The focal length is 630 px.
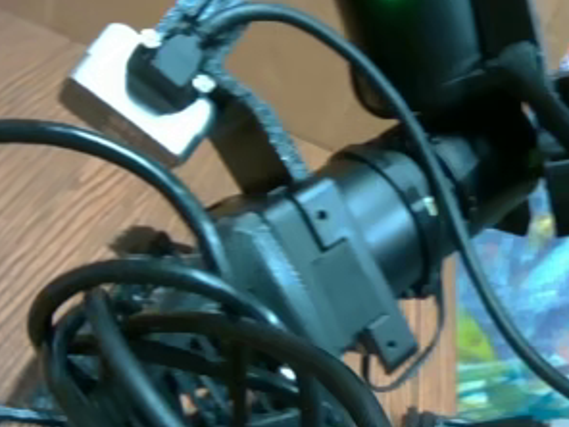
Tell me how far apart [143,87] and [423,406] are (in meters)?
0.473

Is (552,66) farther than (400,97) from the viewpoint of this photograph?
Yes

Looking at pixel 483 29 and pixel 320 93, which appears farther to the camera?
pixel 320 93

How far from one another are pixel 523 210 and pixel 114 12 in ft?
2.299

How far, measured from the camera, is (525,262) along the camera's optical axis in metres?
0.936

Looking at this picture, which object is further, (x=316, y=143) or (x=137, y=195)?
(x=316, y=143)

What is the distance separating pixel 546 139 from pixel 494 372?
0.954 meters

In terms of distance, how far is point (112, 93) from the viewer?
19.3 cm

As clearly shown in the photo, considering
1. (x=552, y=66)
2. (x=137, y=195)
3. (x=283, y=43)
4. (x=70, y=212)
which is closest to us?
(x=70, y=212)

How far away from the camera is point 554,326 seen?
3.257 ft

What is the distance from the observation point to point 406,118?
22.2 cm

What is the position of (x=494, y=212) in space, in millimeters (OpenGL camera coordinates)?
(83, 1, -237)

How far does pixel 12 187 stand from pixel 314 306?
1.713 ft

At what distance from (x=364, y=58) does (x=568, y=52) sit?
0.613m

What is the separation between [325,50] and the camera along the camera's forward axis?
80.5 centimetres

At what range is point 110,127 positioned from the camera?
0.201 meters

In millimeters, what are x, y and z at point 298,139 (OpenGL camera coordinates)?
(23, 101, -882)

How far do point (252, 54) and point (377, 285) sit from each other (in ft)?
2.236

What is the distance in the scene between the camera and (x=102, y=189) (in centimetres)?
67.1

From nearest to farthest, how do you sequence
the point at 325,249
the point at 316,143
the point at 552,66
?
1. the point at 325,249
2. the point at 552,66
3. the point at 316,143

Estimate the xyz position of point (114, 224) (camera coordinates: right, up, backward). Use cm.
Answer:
(-15.8, -1.2, -64.0)

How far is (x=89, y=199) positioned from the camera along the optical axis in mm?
655

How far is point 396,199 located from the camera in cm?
21.6
